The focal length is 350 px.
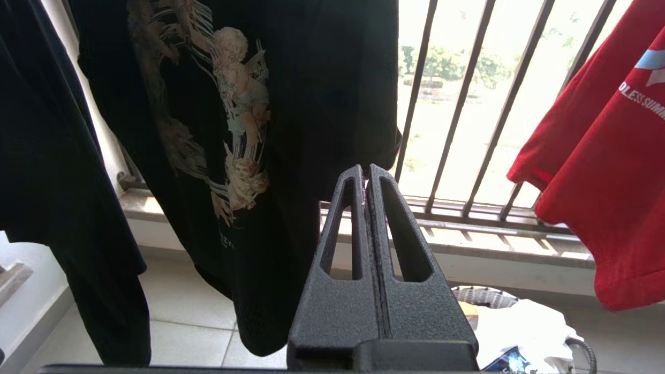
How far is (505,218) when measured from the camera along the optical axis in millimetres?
1243

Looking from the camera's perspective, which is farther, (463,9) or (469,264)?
(469,264)

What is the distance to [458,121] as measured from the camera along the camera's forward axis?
109.1 cm

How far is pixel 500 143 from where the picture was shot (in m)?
1.122

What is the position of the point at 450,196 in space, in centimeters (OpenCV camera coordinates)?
(43.9, 3.8, 129.1)

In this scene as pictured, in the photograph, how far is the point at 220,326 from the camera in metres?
1.236

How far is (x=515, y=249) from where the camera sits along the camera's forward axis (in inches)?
47.60

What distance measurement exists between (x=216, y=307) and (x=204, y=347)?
14.4 centimetres

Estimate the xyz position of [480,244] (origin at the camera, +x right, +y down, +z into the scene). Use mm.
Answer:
(520, 202, 1218)

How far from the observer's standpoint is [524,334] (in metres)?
0.860

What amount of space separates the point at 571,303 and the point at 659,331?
301 mm

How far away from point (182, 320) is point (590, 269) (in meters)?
1.466

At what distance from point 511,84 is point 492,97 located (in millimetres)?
61

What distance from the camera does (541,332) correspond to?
85.5 cm

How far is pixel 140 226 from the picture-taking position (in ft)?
4.368

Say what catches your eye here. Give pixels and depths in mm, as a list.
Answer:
- basket (484, 296): 1001 mm
- white printed shirt (526, 326): 878 mm

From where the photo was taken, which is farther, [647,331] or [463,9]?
[647,331]
